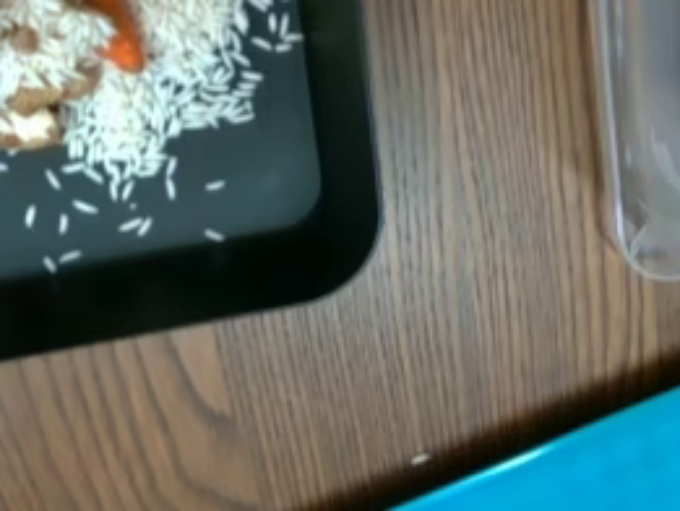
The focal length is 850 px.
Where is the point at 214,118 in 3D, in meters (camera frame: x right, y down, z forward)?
(-0.037, -0.041, 0.256)

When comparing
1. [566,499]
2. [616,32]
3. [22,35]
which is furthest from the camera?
[566,499]

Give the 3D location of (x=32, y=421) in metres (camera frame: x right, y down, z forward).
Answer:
(-0.099, 0.054, 0.277)

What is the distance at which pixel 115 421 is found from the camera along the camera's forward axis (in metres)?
0.282

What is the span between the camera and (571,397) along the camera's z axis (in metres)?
0.317

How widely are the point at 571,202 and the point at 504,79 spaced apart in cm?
5.1

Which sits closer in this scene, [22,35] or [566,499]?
[22,35]

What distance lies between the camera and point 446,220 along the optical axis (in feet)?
0.934

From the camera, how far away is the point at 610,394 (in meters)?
0.320

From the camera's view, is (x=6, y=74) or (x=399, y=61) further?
(x=399, y=61)

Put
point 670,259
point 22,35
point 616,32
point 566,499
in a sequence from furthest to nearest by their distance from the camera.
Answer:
point 566,499, point 670,259, point 616,32, point 22,35

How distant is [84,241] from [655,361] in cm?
21.2

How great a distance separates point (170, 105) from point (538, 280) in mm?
139

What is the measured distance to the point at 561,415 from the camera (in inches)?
12.54

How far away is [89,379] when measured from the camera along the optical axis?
27.6 centimetres

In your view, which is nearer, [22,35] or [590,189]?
[22,35]

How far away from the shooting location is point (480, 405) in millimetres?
309

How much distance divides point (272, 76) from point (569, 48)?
0.098m

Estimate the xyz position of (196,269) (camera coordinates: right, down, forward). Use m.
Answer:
(-0.044, 0.005, 0.267)

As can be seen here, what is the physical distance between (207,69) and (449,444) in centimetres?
16.0

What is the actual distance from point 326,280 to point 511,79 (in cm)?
8.9

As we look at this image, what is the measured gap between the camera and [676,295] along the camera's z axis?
31.3cm

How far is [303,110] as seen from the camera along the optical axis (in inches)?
10.31
